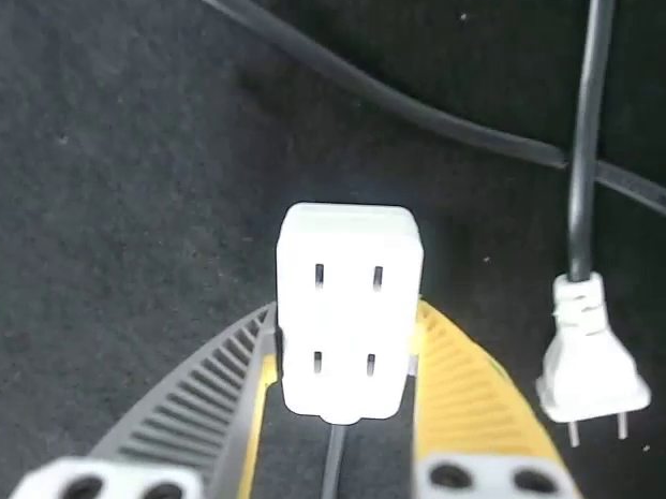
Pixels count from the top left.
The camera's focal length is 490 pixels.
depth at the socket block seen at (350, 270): 0.10 m
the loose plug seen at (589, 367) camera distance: 0.12 m
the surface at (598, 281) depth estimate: 0.11 m
